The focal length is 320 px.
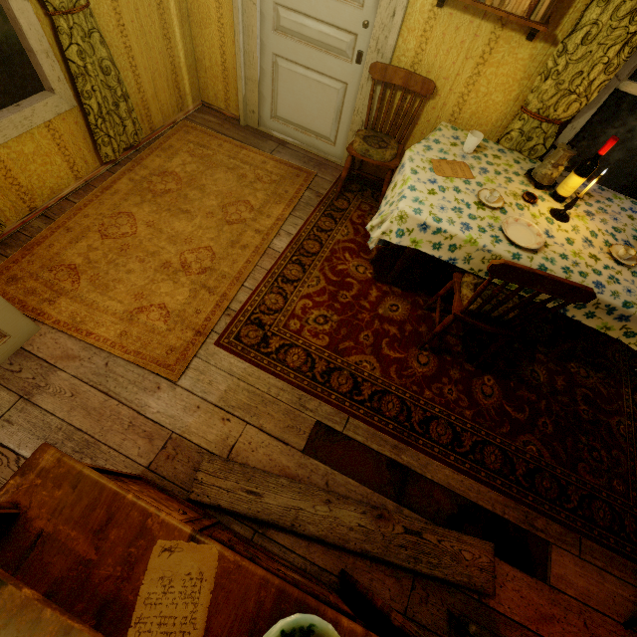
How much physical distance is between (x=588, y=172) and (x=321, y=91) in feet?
8.00

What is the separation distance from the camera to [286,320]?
2.54 metres

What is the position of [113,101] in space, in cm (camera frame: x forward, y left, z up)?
(273, 175, 187)

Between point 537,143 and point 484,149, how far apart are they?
41 centimetres

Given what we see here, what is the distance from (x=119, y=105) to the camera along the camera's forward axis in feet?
9.12

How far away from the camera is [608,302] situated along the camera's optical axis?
2.01 metres

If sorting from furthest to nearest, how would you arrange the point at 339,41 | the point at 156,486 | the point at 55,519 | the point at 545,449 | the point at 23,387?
the point at 339,41 → the point at 545,449 → the point at 23,387 → the point at 156,486 → the point at 55,519

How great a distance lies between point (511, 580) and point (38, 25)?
15.2 ft

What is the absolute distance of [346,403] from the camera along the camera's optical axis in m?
2.28

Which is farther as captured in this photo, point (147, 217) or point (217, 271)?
point (147, 217)

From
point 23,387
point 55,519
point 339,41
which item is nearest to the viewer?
point 55,519

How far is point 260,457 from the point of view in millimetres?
2031

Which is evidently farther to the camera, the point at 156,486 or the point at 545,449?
the point at 545,449

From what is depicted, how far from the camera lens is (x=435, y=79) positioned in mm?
2686

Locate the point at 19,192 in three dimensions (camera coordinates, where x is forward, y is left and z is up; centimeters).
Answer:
(248, 233, 98)

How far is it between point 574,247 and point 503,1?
1.65 meters

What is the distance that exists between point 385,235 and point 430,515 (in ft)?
6.16

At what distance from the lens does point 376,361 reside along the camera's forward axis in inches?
97.7

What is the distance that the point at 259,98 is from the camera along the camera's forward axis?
350 cm

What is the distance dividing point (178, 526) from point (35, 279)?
236 cm

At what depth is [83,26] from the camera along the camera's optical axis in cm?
230

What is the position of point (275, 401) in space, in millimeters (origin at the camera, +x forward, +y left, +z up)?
(2221, 302, -579)

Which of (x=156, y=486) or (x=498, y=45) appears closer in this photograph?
(x=156, y=486)
